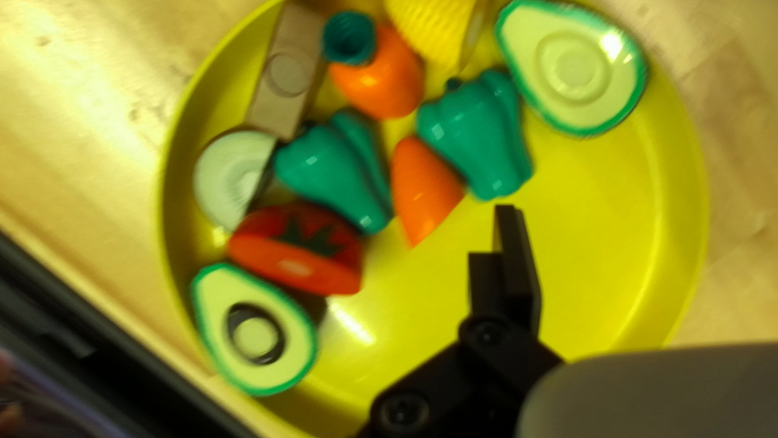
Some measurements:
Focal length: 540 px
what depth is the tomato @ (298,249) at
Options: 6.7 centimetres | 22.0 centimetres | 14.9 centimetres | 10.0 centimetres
22.0 centimetres
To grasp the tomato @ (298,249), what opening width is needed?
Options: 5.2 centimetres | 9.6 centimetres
5.2 centimetres
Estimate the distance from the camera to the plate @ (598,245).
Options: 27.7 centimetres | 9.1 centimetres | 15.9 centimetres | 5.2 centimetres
27.7 centimetres
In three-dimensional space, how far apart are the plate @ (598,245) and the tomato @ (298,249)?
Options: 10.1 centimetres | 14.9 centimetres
14.9 centimetres
